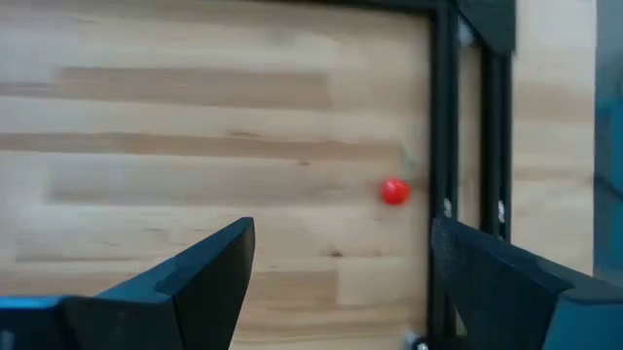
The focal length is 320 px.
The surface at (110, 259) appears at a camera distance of twenty-eight centimetres.
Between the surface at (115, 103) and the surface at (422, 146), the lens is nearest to the surface at (115, 103).
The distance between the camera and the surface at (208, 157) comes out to thirty centimetres.
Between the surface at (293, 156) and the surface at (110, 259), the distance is nineteen centimetres.
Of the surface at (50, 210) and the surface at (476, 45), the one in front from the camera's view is the surface at (50, 210).
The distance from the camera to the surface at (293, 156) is thirty-one centimetres.
